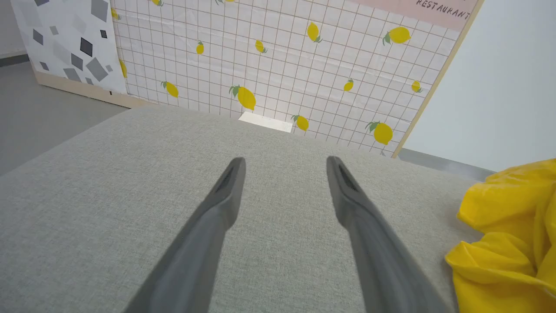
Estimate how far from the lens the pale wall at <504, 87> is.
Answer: 86.1 cm
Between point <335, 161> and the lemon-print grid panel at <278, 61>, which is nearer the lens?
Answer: point <335, 161>
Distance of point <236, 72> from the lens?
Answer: 84.2 cm
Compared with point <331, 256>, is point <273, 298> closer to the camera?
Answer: yep
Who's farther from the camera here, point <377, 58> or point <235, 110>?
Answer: point <235, 110>
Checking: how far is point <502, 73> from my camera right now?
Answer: 83.6 cm
